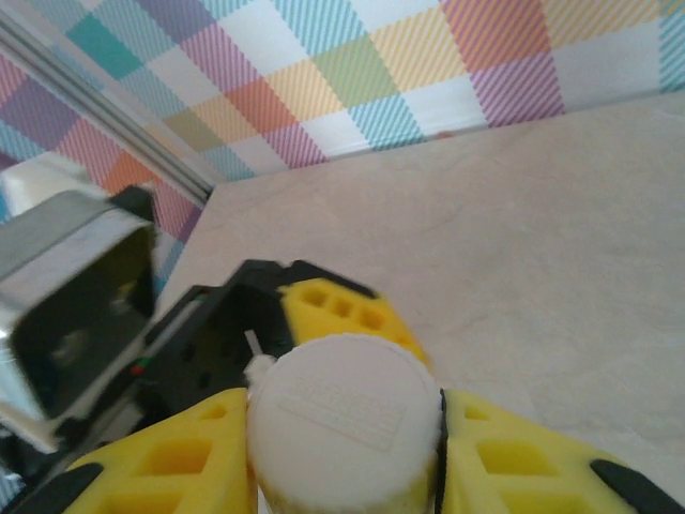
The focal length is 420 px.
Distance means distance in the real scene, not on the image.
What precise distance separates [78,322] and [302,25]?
489 millimetres

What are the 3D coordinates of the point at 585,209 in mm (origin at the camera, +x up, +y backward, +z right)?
(47, -404, 240)

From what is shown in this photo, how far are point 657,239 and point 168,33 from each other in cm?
61.3

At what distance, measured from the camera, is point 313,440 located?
0.08 metres

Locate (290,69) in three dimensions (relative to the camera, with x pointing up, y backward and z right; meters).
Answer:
(0.251, -0.555, -0.062)

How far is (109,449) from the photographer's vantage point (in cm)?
6.9

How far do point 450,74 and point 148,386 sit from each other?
47.8 centimetres

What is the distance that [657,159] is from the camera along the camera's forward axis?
0.39m

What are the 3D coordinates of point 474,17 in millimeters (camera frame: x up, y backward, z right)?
(245, -425, 140)

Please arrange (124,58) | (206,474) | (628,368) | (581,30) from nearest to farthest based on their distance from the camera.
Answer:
(206,474)
(628,368)
(581,30)
(124,58)

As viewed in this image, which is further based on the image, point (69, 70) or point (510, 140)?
point (69, 70)

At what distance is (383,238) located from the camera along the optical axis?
0.53 m

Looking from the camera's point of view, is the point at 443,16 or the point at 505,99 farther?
the point at 505,99

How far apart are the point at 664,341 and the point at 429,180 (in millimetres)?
305

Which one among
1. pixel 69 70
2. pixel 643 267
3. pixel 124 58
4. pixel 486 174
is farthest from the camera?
pixel 69 70

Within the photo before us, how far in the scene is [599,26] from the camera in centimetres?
39.5

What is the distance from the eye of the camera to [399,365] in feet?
0.30

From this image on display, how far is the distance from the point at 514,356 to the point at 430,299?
0.345 ft

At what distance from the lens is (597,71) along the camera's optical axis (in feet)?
1.42

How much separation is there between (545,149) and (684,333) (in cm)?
23.6

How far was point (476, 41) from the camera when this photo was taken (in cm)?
44.5

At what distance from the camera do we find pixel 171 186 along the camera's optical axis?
859 millimetres

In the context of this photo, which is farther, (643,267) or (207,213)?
(207,213)
